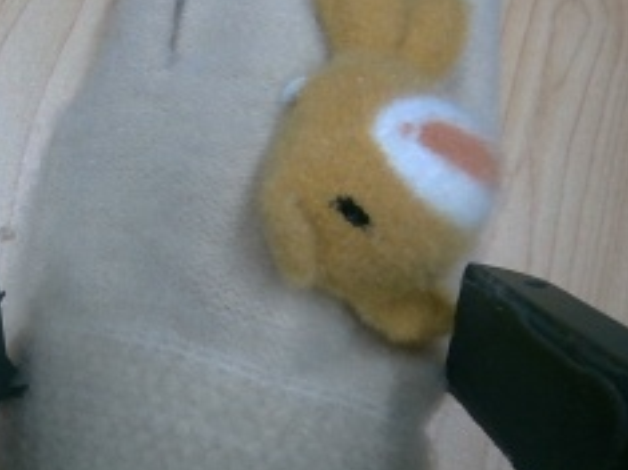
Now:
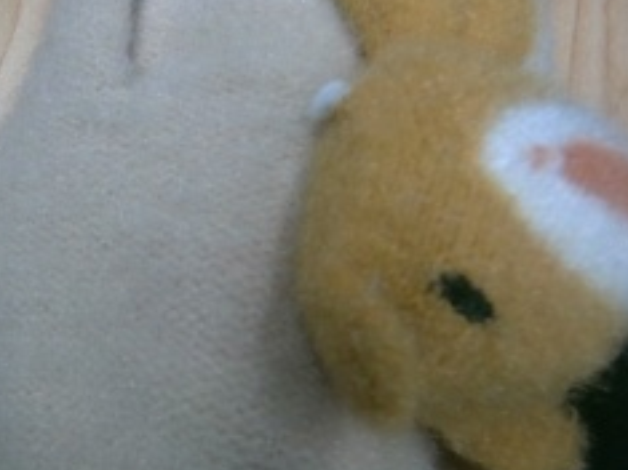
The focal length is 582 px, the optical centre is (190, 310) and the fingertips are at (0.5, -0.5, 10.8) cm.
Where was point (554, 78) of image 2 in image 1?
[502, 71]
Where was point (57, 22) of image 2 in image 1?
[122, 21]
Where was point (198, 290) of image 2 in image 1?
[203, 204]
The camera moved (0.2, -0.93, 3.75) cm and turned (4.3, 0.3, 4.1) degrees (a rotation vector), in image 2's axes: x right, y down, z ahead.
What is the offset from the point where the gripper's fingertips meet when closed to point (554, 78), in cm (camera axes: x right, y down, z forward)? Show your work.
Same point in image 1: (502, 71)
Lens distortion: small
Without the rotation = (502, 71) rotated by (-4.3, -0.3, -4.1) degrees = (473, 100)
Shift in x = 473 − 554 = -81 px
Pixels from centre = 473 − 190 = 283 px
Depth = (focal length × move right − pixels from centre × move ahead) / shift = (582 × 0.2 − 283 × 3.75) / (-81) = (116.4 − 1061.25) / (-81) = -944.85 / (-81) = 11.7 cm
Right of the camera = (x − centre x) × depth / focal length = (554 − 190) × 11.7 / 582 = 7.3 cm
Down from the camera = (y − centre y) × depth / focal length = (78 − 310) × 11.7 / 582 = -4.7 cm
Offset = (right, down, depth) − fingertips = (7.3, -4.7, 11.7) − (0.5, -0.5, 10.8) = (6.8, -4.2, 0.9) cm
Would the fingertips close on that exact spot? no
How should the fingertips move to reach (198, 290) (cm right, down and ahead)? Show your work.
Same point in image 1: (203, 204)
Lens distortion: small
Without the rotation = (203, 204) rotated by (-4.3, -0.3, -4.1) degrees = (194, 248)
Shift in y = 248 − 290 = -42 px
Pixels from centre = 248 − 310 = -62 px
Depth = (focal length × move down − pixels from centre × move ahead) / shift = (582 × (-0.93) − (-62) × 3.75) / (-42) = (-541.26 − (-232.5)) / (-42) = -308.76 / (-42) = 7.4 cm
Right of the camera = (x − centre x) × depth / focal length = (198 − 190) × 7.4 / 582 = 0.1 cm
Down from the camera = (y − centre y) × depth / focal length = (290 − 310) × 7.4 / 582 = -0.3 cm
Offset = (right, down, depth) − fingertips = (0.1, -0.3, 7.4) − (0.5, -0.5, 10.8) = (-0.4, 0.2, -3.4) cm
Would the fingertips close on that exact spot? maybe
